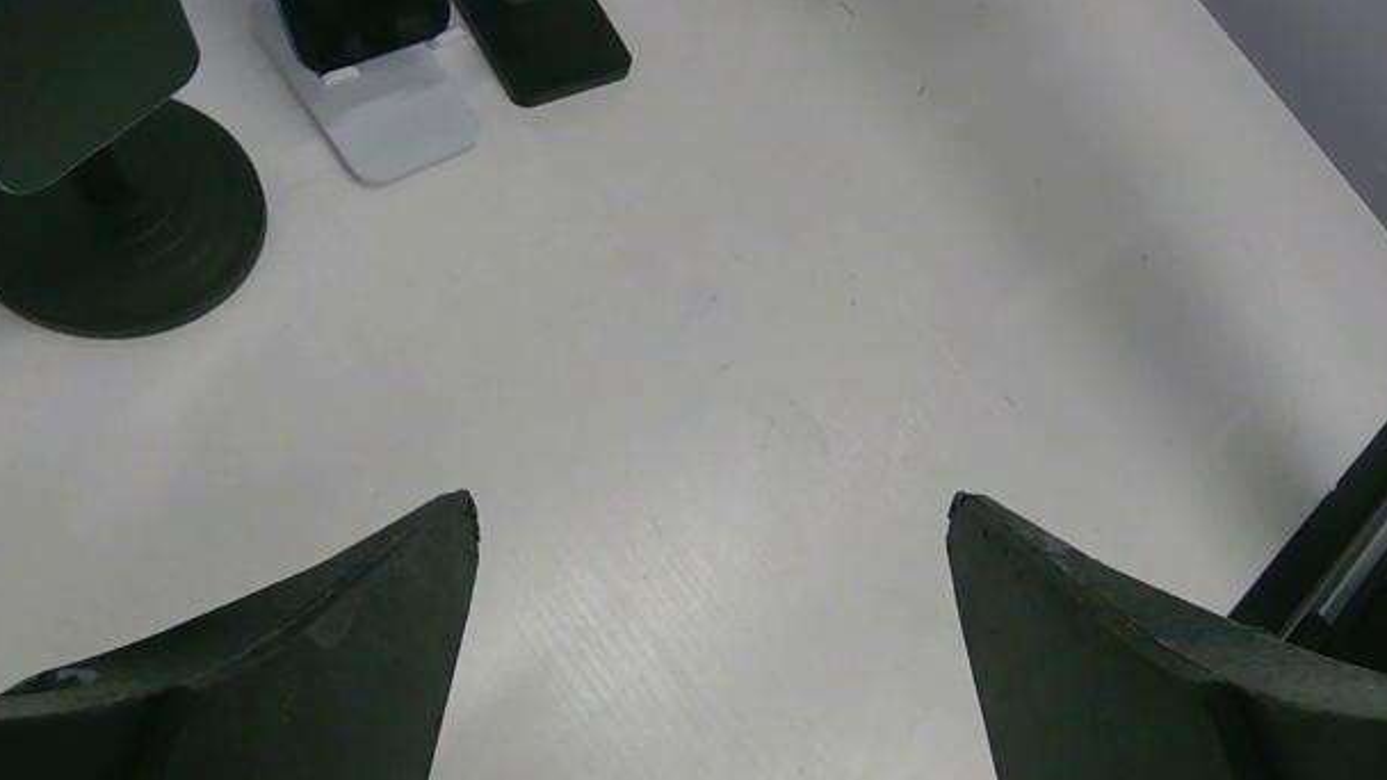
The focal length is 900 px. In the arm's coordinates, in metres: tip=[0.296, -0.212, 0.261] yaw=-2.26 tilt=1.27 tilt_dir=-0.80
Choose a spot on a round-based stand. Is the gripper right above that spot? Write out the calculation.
Round-based stand: pixel (124, 226)
Spot straight below the gripper: (527, 654)
Offset right in the image ≈ -0.176 m
Offset up in the image ≈ 0.159 m
Image right, in the arm's axes = (cos(yaw), sin(yaw)) = (cos(-2.26), sin(-2.26)) = (-0.636, -0.772)
Image up, in the arm's axes = (-sin(yaw), cos(yaw)) = (0.772, -0.636)
Move = offset right · image right + offset up · image up = -0.176 · (-0.636, -0.772) + 0.159 · (0.772, -0.636) = (0.235, 0.035) m
Target = tip + move = (0.296, -0.212) + (0.235, 0.035) = (0.531, -0.177) m
Length of the move = √(0.235² + 0.035²) = 0.238 m
Lined up (within 0.02 m)? 0.238 ≥ 0.02, so no
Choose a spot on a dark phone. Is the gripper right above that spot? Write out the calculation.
Dark phone: pixel (69, 10)
Spot straight below the gripper: (527, 654)
Offset right in the image ≈ -0.148 m
Offset up in the image ≈ 0.141 m
Image right, in the arm's axes = (cos(yaw), sin(yaw)) = (cos(-2.26), sin(-2.26)) = (-0.636, -0.772)
Image up, in the arm's axes = (-sin(yaw), cos(yaw)) = (0.772, -0.636)
Move = offset right · image right + offset up · image up = -0.148 · (-0.636, -0.772) + 0.141 · (0.772, -0.636) = (0.203, 0.025) m
Target = tip + move = (0.296, -0.212) + (0.203, 0.025) = (0.499, -0.187) m
Length of the move = √(0.203² + 0.025²) = 0.205 m
Lined up (within 0.02 m)? 0.205 ≥ 0.02, so no
